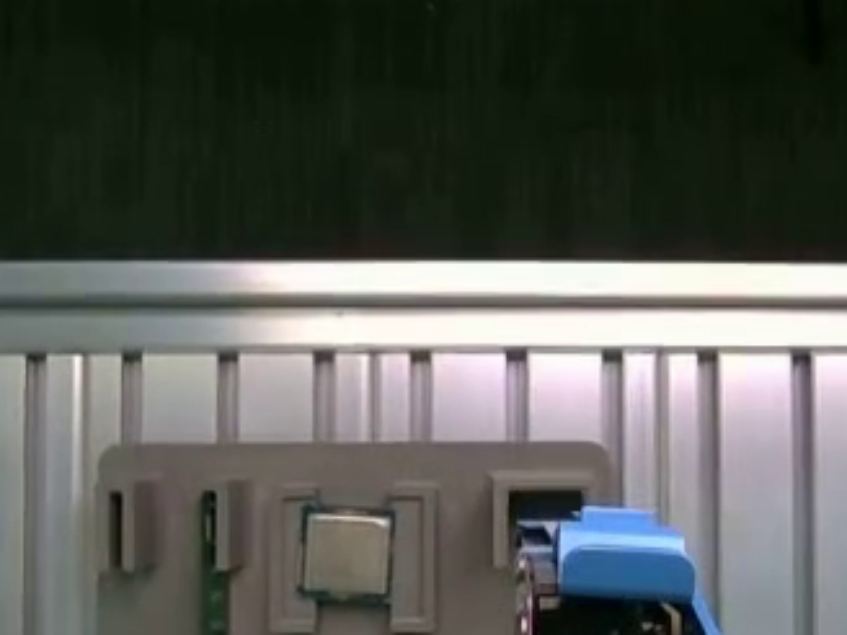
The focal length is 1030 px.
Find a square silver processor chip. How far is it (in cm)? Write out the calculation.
Pixel: (342, 564)
Edge pixels: (303, 554), (391, 557)
Size in pixels = √((391 − 303)² + (557 − 554)²) = 88 px
Actual size ≈ 3.4 cm
Depth = focal length × actual size ÷ size in pixels = 1030 × 3.4 ÷ 88 = 39.8 cm
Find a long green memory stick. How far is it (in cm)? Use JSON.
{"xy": [215, 582], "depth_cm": 39.5}
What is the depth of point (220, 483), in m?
0.389
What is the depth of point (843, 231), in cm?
124.1
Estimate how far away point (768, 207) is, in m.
1.237
